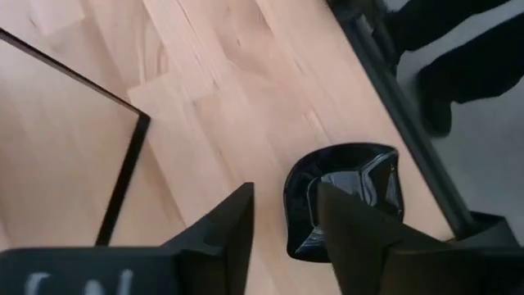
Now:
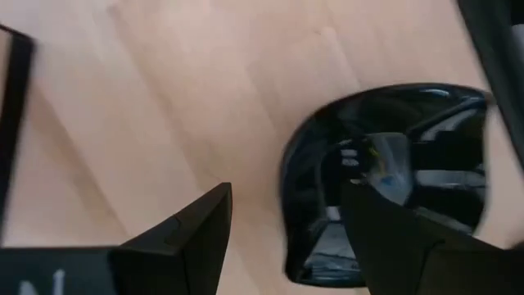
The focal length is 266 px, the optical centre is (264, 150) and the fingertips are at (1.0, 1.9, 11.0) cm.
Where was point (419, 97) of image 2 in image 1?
[364, 150]
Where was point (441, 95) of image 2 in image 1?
[376, 149]
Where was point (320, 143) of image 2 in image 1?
[306, 174]
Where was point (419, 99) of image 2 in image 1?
[364, 151]
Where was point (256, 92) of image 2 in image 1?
[270, 147]
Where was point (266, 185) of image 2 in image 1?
[277, 204]
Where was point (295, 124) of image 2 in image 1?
[292, 164]
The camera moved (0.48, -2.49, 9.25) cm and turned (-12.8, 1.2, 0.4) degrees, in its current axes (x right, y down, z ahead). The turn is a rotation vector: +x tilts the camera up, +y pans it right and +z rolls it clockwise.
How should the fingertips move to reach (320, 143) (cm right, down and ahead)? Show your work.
In image 1: (306, 174)
Lens distortion: small
Without the rotation = (306, 174) rotated by (12.8, -1.2, -0.4) degrees = (300, 114)
Shift in y = 114 − 143 = -29 px
Pixels from centre = 114 − 150 = -36 px
Depth = (focal length × move down − pixels from centre × move ahead) ÷ shift = (266 × (-2.49) − (-36) × 9.25) ÷ (-29) = (-662.34 − (-333)) ÷ (-29) = -329.34 ÷ (-29) = 11.4 cm
Right of the camera = (x − centre x) × depth ÷ focal length = (320 − 264) × 11.4 ÷ 266 = 2.4 cm
Down from the camera = (y − centre y) × depth ÷ focal length = (143 − 150) × 11.4 ÷ 266 = -0.3 cm
From the fingertips = (right, down, depth) − fingertips = (2.4, -0.3, 11.4) − (1.0, 1.9, 11.0) = (1.4, -2.2, 0.4) cm
Between the fingers? no
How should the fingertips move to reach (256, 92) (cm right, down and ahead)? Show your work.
In image 1: (270, 147)
Lens distortion: small
Without the rotation = (270, 147) rotated by (12.8, -1.2, -0.4) degrees = (264, 86)
Shift in x = 264 − 256 = 8 px, too small to triangulate
Estimated depth ≈ 13.1 cm
Right of the camera = (x − centre x) × depth ÷ focal length = (256 − 264) × 13.1 ÷ 266 = -0.4 cm
Down from the camera = (y − centre y) × depth ÷ focal length = (92 − 150) × 13.1 ÷ 266 = -2.9 cm
From the fingertips = (right, down, depth) − fingertips = (-0.4, -2.9, 13.1) − (1.0, 1.9, 11.0) = (-1.4, -4.8, 2.1) cm
Between the fingers? no
